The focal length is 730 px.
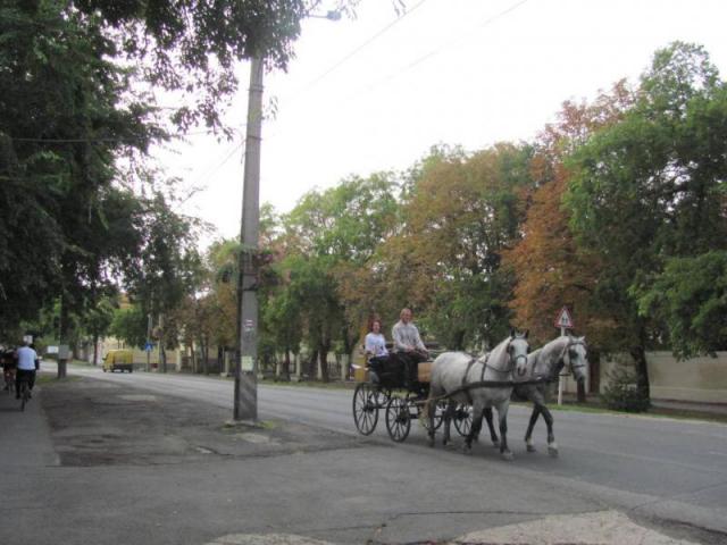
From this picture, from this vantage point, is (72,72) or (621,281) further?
(621,281)

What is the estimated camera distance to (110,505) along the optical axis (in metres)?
7.57

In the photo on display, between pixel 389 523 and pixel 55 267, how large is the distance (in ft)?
34.6

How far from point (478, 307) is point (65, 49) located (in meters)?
25.3

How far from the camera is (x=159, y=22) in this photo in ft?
26.9

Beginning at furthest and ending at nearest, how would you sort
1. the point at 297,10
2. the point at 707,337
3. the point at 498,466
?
the point at 707,337 > the point at 498,466 > the point at 297,10

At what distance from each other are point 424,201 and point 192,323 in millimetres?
37938

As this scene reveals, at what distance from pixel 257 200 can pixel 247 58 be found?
681 centimetres

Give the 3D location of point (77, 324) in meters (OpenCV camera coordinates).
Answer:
(-15.58, 2.82, 39.59)

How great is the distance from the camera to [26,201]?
13.1m

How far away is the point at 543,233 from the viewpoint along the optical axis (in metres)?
28.5

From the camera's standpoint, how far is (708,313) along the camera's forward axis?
21.5 m

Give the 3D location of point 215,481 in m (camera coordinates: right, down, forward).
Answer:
(-1.85, 2.62, 9.06)

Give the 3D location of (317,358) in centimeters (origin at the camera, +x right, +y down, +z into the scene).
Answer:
(-393, 732, 6200)

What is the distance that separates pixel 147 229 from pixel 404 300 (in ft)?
64.6

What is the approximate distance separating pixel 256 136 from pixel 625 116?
16822 millimetres

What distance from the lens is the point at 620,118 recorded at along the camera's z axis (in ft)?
92.5

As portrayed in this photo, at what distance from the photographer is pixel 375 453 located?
38.0 ft

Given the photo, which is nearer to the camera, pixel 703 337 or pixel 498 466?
pixel 498 466

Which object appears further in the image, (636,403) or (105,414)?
(636,403)

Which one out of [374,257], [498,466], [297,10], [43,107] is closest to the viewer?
[297,10]

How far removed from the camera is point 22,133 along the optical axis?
48.4 ft

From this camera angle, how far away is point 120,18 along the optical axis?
8.20 metres
